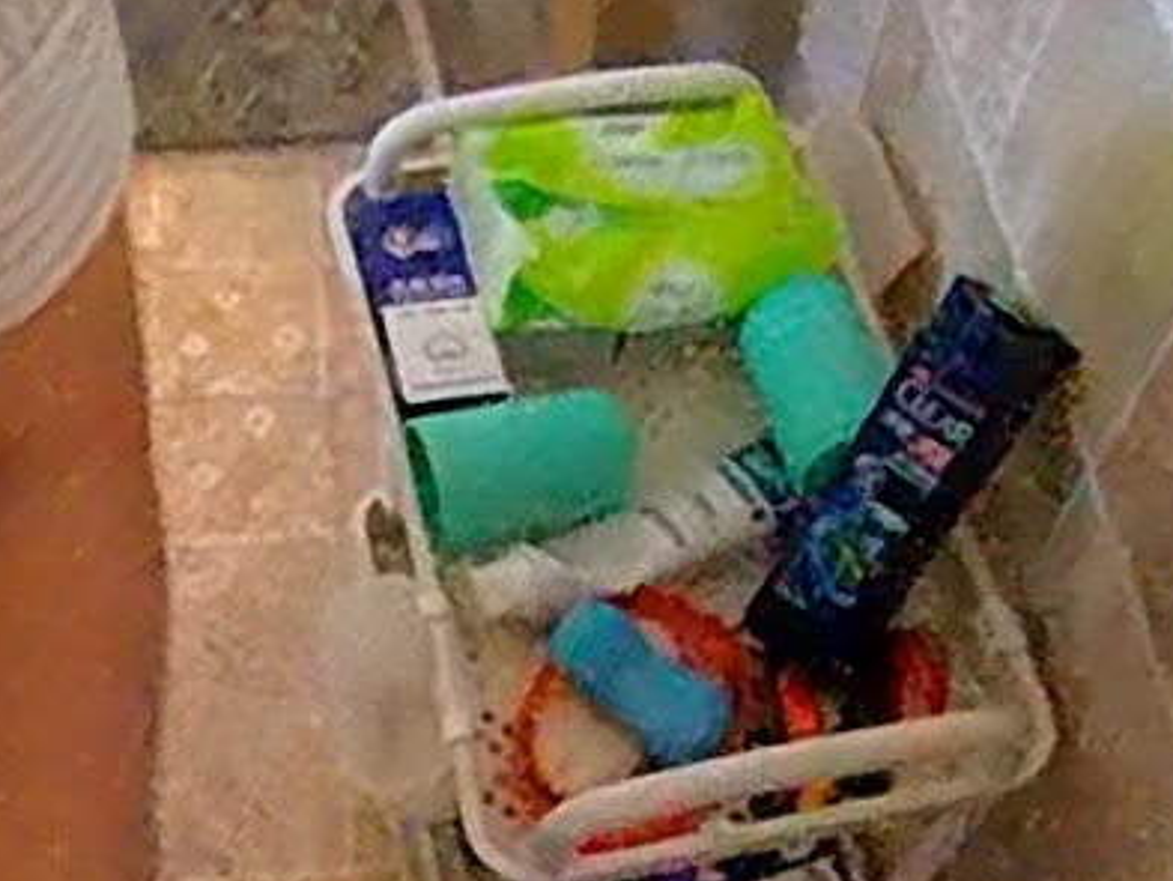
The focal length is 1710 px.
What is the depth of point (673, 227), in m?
0.744
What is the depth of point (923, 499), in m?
0.681
